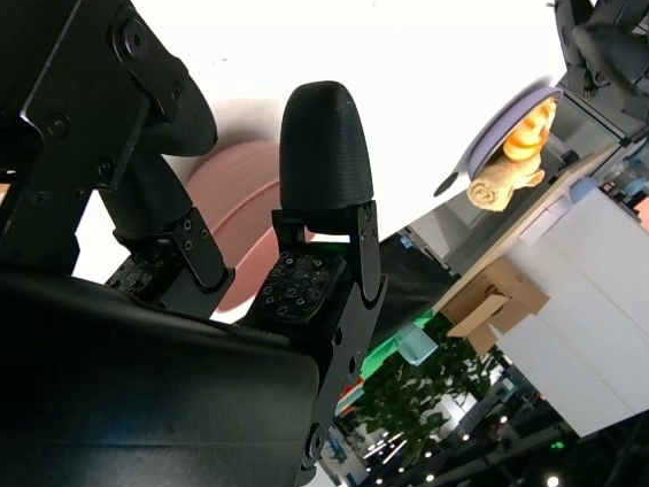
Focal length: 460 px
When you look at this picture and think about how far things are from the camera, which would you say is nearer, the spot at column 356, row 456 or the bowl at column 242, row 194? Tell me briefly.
I'd say the bowl at column 242, row 194.
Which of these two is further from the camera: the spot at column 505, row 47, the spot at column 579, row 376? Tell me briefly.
My answer is the spot at column 579, row 376.
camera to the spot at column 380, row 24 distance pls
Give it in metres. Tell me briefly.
Looks like 0.33 metres.
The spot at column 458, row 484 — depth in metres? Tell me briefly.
Somewhere near 4.03 metres.
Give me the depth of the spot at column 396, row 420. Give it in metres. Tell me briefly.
Roughly 3.93 metres from the viewpoint.
